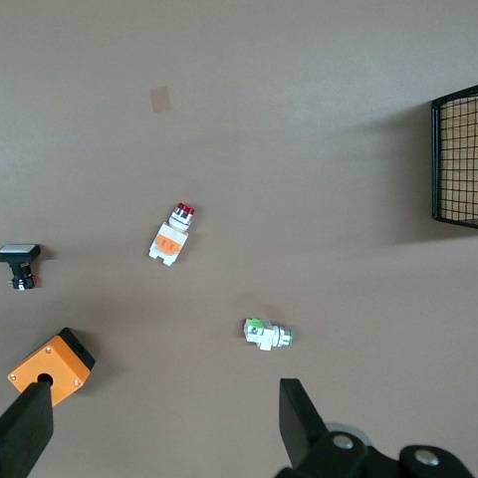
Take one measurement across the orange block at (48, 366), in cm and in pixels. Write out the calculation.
Physical size ≈ 7.4 cm
Opposite edges: (36, 350), (71, 394)
Apparent size = √((71 − 36)² + (394 − 350)²) = 56 px
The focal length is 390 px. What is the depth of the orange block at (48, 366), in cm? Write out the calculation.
Depth = focal length × physical size / apparent size = 390 × 7.4 / 56 = 51.5 cm
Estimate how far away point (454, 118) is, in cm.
49.2
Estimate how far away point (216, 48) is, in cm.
48.7
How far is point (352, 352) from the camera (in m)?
0.558
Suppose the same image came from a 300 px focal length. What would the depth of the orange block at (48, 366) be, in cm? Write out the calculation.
Depth = focal length × physical size / apparent size = 300 × 7.4 / 56 = 39.6 cm
